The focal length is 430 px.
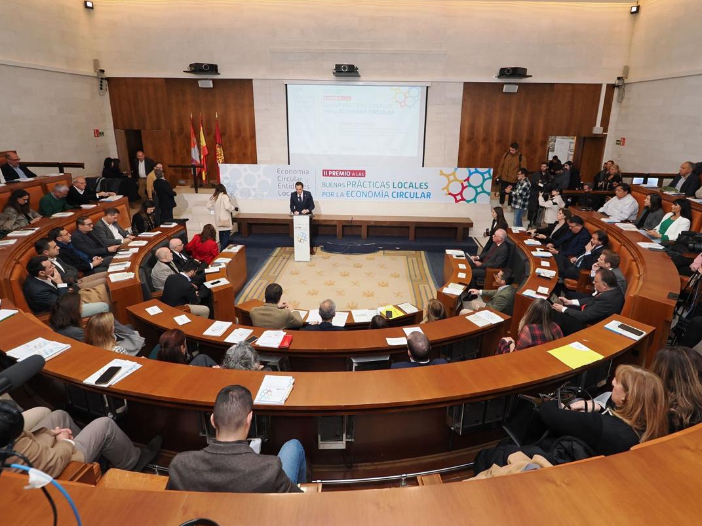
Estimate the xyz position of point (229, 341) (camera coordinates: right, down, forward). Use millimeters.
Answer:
(-1105, 713, 3896)

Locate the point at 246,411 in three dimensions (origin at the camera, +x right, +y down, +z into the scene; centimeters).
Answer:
(-50, 72, 208)

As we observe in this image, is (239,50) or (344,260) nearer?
(344,260)

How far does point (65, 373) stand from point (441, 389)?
104 inches

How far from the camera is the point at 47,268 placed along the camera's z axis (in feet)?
15.8

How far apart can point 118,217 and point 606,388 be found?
7828mm

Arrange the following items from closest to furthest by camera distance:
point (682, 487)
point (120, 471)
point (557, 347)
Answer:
point (682, 487), point (120, 471), point (557, 347)

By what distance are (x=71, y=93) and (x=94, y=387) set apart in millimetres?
10510

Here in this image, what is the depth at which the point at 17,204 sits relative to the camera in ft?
22.2

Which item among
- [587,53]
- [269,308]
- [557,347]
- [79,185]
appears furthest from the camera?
[587,53]

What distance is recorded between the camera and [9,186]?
23.5 ft

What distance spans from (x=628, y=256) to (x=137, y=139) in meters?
12.4

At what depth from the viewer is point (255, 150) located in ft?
38.6

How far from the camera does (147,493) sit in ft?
5.49

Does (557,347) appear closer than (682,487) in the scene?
No

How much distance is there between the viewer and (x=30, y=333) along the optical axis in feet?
11.9

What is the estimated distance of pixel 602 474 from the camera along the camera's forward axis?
1.81 metres

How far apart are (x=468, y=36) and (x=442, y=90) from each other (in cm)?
137

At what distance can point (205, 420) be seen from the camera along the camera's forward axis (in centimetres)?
294

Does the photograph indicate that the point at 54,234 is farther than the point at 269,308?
Yes

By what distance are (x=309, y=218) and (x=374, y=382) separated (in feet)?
19.1

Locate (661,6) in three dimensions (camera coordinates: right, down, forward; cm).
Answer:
(685, -566, 947)

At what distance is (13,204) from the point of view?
6.75m
